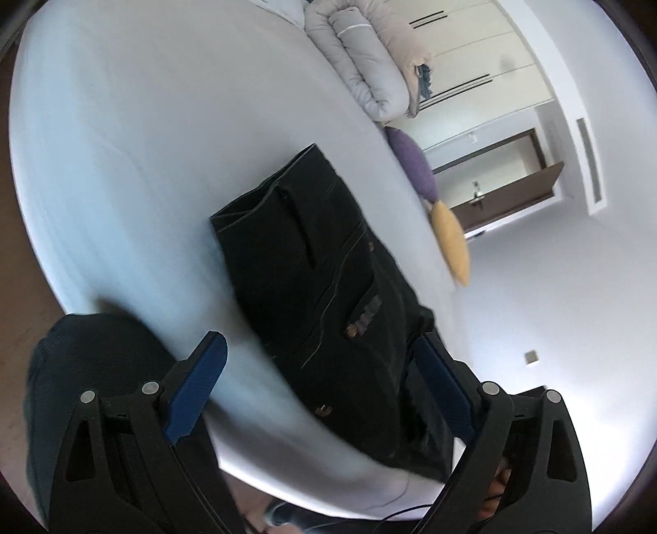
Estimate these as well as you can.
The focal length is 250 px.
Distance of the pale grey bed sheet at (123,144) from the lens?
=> 11.1 cm
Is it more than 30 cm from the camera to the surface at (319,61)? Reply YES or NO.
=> YES
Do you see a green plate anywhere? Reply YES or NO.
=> NO
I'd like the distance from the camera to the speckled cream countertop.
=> not found
